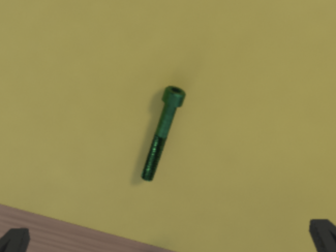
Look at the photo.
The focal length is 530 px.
Prompt: Depth reading at pixel (27, 3)?
Response: 172 millimetres

Prompt: Measure the straight-line distance from pixel (150, 104) to pixel (214, 61).
Response: 28 millimetres

Prompt: Determine whether the bolt at (162, 129) is positioned at a distance of less than 400 millimetres from the camera.
Response: yes

Prompt: Report the depth value at pixel (150, 104).
Response: 190 millimetres

Prompt: How far back from the lens is pixel (303, 93)?
Response: 191 millimetres

Prompt: I want to know how far pixel (214, 61) is from the camera.
Response: 184 millimetres

